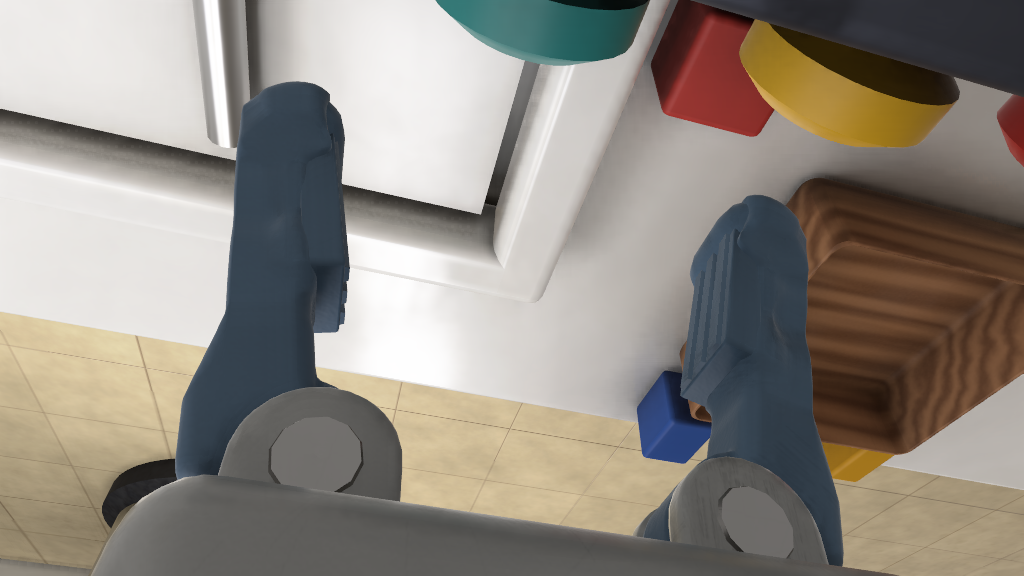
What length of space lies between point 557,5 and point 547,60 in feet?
0.061

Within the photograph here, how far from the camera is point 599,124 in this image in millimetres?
291

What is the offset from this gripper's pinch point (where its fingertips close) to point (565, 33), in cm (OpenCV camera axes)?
(1.1, -5.2, 5.5)

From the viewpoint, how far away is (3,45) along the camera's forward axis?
294mm

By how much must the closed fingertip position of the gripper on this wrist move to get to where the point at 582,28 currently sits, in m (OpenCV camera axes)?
(0.016, -0.054, 0.056)

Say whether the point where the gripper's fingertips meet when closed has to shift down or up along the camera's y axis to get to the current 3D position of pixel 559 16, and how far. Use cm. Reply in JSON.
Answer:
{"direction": "up", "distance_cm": 5.6}

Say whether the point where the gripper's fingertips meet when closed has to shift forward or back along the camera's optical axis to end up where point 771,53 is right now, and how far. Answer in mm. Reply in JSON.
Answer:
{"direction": "forward", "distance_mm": 80}

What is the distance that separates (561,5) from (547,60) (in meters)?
0.019

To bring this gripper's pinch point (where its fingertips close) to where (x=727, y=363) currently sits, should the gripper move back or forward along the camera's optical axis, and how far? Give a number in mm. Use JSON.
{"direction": "back", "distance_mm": 25}

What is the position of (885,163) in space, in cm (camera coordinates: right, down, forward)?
(21.5, -7.2, 36.0)

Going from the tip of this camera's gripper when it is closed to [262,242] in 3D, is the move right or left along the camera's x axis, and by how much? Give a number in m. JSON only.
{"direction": "left", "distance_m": 0.038}

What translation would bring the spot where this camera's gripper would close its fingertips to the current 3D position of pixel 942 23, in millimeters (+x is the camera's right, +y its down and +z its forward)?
(83, -34, 5)

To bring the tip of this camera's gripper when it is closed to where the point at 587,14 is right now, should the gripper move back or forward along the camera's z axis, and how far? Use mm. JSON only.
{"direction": "forward", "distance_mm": 53}

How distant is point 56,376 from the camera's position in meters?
2.042

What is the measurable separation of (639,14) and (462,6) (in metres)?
0.053

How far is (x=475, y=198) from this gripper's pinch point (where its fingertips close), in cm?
23.2

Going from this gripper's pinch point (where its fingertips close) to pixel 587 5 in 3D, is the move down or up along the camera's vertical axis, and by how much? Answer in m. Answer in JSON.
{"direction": "up", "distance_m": 0.059}

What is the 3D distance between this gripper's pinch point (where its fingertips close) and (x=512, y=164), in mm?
226

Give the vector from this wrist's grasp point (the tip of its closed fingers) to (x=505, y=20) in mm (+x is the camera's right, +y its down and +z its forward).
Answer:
(-6, -55, 54)

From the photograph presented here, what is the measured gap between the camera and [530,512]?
265.2cm
